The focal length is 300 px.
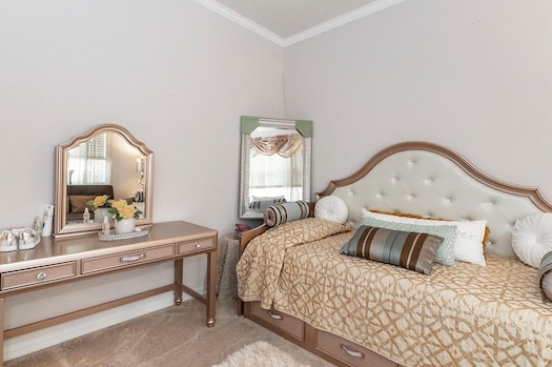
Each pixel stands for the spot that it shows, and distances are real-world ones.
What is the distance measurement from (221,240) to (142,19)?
6.21 ft

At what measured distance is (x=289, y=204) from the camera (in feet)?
8.49

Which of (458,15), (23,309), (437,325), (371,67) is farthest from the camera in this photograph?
(371,67)

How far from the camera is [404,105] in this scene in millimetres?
2504

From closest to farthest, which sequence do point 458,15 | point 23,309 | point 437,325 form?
point 437,325 → point 23,309 → point 458,15

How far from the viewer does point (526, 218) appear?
6.16 feet

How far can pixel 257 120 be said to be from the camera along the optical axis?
293 cm

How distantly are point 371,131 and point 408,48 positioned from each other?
74 cm

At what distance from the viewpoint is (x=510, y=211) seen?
199cm

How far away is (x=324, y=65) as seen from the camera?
9.95 ft

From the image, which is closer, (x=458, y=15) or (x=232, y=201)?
(x=458, y=15)

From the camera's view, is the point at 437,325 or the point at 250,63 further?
the point at 250,63

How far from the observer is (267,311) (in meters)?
2.19

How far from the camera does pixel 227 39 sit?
2.81 metres

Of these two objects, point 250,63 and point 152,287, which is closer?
point 152,287

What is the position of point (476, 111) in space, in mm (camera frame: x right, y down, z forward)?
(1458, -519, 2147)

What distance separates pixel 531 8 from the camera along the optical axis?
76.0 inches

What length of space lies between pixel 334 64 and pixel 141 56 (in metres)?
1.77

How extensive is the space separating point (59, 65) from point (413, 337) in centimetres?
257

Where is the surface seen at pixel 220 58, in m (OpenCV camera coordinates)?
(-0.52, -1.16, 2.76)

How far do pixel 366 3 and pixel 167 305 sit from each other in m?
3.13

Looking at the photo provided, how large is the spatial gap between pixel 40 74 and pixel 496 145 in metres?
3.03

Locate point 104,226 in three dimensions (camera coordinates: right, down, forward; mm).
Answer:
(-1093, 275, 1918)
